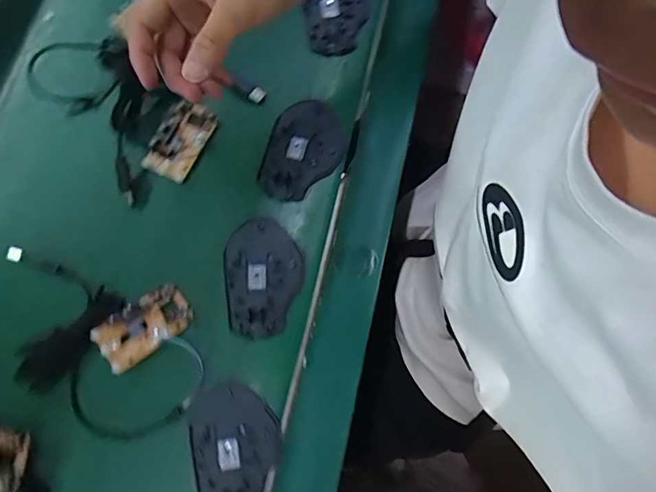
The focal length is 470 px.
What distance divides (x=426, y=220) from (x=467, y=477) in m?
0.753

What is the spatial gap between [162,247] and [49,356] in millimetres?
132

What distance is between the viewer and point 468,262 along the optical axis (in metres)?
0.422

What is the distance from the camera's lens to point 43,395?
16.73 inches

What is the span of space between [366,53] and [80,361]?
410 millimetres

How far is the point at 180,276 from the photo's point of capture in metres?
0.454

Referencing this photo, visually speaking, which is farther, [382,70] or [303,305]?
[382,70]

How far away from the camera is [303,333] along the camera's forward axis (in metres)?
0.442

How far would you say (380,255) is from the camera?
1.476 ft

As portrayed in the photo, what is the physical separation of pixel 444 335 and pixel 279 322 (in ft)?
0.680

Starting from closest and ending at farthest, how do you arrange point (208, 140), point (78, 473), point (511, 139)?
1. point (511, 139)
2. point (78, 473)
3. point (208, 140)

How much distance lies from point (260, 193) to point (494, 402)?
303 millimetres

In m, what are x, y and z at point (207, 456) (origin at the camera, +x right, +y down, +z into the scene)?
(-0.103, 0.180, 0.415)

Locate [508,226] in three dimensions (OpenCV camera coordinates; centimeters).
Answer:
(11.5, -1.3, 29.5)

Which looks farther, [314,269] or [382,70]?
[382,70]

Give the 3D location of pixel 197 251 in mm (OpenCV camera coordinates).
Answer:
(-122, 4, 453)

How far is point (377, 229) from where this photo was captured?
456mm

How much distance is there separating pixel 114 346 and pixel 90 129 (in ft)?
0.750

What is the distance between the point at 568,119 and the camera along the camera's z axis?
236 mm

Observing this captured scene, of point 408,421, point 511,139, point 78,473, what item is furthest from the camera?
point 408,421

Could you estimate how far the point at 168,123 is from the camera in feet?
1.576

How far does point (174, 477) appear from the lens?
0.412 metres
